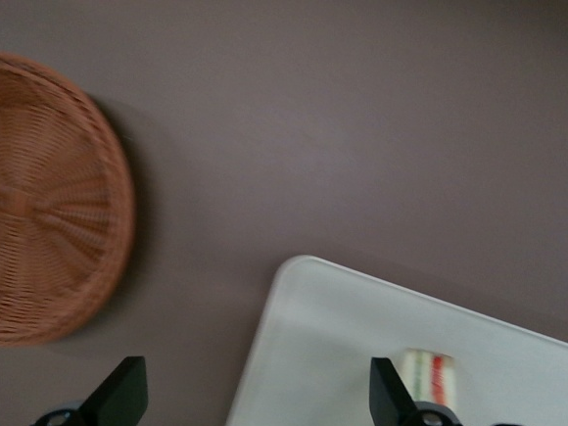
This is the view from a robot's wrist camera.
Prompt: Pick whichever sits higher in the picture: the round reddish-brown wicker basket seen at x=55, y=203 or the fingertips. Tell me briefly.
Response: The round reddish-brown wicker basket seen at x=55, y=203 is higher in the picture.

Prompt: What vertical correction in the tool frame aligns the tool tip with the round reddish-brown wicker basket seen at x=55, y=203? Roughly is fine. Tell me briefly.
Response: Around 5 centimetres up, I think.

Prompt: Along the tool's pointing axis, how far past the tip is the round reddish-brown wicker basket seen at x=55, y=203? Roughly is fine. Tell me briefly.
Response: About 27 centimetres.

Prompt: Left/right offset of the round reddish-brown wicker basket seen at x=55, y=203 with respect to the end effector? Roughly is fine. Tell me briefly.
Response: Probably 24 centimetres to the left.

